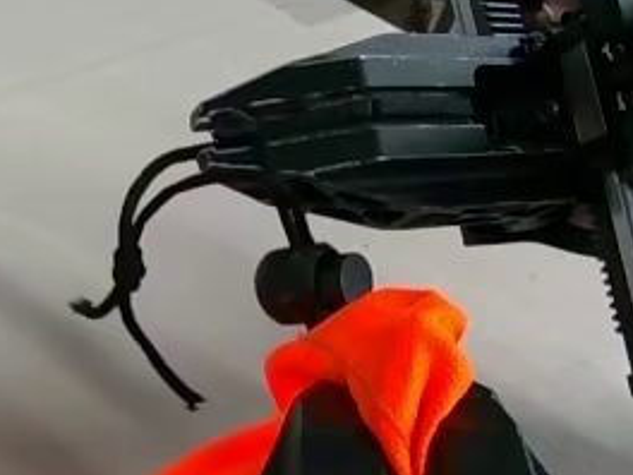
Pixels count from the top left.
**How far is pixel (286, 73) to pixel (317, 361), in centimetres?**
8.9 centimetres.

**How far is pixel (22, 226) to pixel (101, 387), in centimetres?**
7.4 centimetres.

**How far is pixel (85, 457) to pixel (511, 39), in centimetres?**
13.7 centimetres.

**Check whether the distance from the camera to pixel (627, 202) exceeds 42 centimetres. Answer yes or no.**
No.

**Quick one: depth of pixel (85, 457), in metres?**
0.226 metres.

